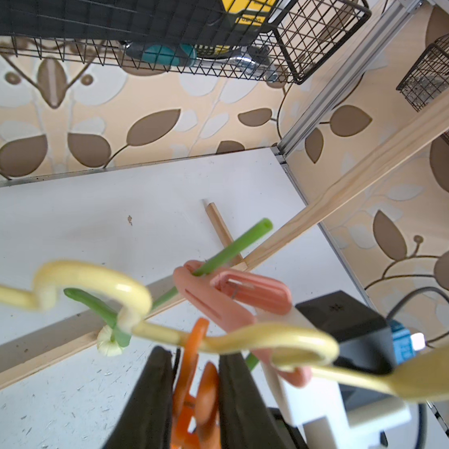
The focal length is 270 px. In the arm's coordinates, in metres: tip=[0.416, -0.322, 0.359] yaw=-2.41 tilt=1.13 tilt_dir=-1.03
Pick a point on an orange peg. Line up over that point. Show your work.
Orange peg: pixel (201, 393)
Going straight down, the gripper lands at: (101, 398)
Error right in the image ≈ -0.006 m, ignoring height (the point only appears right of the landing spot because of the viewpoint)
Error up in the image ≈ -0.011 m
Image right, in the arm's axes = (cos(yaw), sin(yaw)) = (cos(-2.41), sin(-2.41)) = (-0.744, -0.668)
Image up, in the arm's axes = (-sin(yaw), cos(yaw)) = (0.668, -0.744)
Move = error right × image right + error up × image up = -0.006 × (-0.744, -0.668) + (-0.011) × (0.668, -0.744) = (-0.003, 0.012) m
Target = tip + move = (0.416, -0.322) + (-0.003, 0.012) = (0.413, -0.310) m
Length of the move = √((-0.003)² + 0.012²) = 0.012 m
Lined up already (within 0.02 m)? 0.012 < 0.02, so yes
